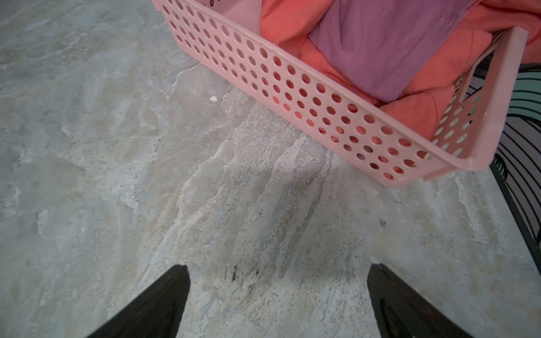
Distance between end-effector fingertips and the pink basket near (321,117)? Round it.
5in
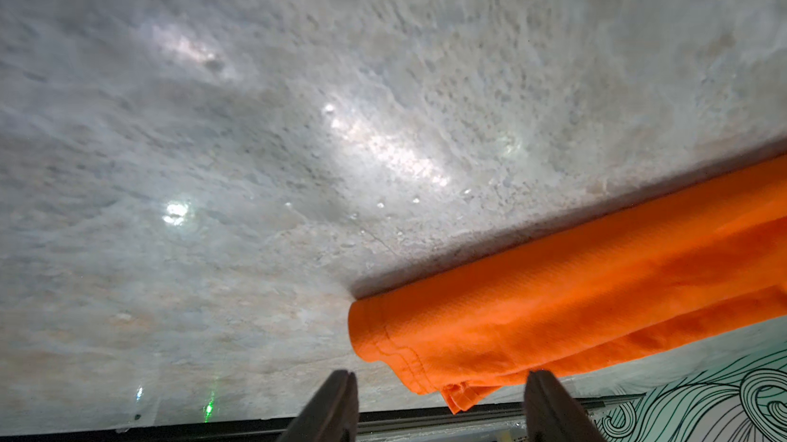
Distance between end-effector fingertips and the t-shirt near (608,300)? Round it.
4in
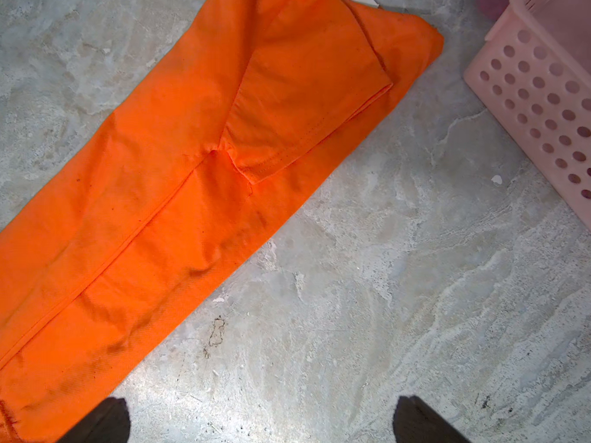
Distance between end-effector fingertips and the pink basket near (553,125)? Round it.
11in
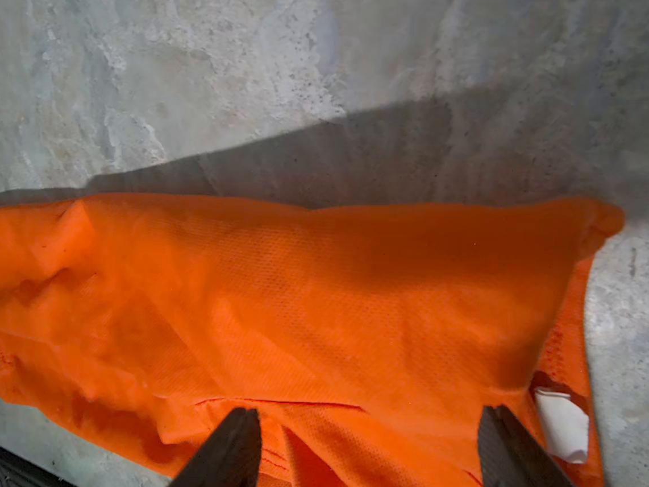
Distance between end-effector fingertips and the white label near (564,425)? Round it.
3in
